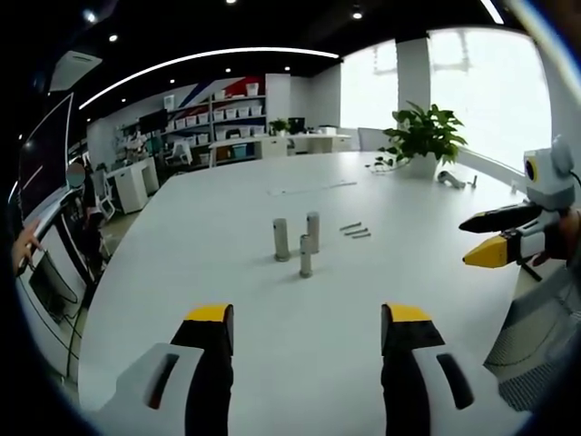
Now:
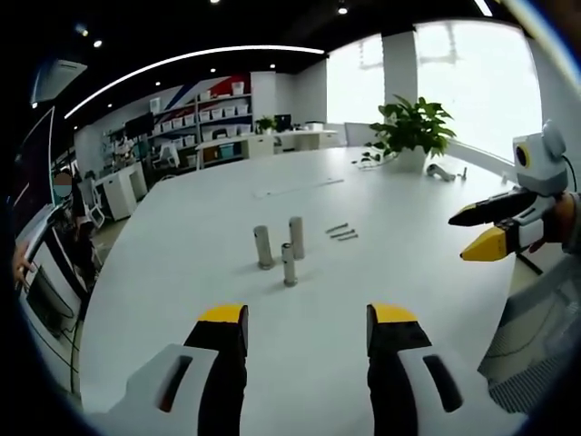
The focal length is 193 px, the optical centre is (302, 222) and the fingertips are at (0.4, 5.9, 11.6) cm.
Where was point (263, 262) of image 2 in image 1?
[280, 254]
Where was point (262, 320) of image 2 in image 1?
[275, 310]
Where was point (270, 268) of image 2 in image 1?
[286, 260]
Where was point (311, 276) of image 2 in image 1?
[325, 270]
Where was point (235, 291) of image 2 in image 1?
[250, 281]
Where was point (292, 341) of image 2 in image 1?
[305, 331]
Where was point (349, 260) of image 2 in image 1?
[362, 257]
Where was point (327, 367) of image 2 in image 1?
[339, 361]
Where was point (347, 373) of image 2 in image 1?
[359, 369]
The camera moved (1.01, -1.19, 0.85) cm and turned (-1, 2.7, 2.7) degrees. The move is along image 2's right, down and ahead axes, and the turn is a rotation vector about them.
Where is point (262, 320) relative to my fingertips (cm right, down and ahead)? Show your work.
In image 1: (275, 310)
Lens distortion: too large to triangulate
Estimated depth ≈ 20.1 cm
Right of the camera ≈ -4.7 cm
Down from the camera ≈ 11.4 cm
Offset = (right, down, depth) − fingertips = (-4.7, 11.4, 20.1) − (0.4, 5.9, 11.6) = (-5.1, 5.5, 8.5) cm
Between the fingers? no
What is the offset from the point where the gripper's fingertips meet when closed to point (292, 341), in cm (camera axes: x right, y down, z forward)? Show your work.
In image 1: (305, 331)
Lens distortion: too large to triangulate
Estimated depth ≈ 17.7 cm
Right of the camera ≈ -1.1 cm
Down from the camera ≈ 12.6 cm
Offset = (right, down, depth) − fingertips = (-1.1, 12.6, 17.7) − (0.4, 5.9, 11.6) = (-1.5, 6.7, 6.1) cm
Between the fingers? no
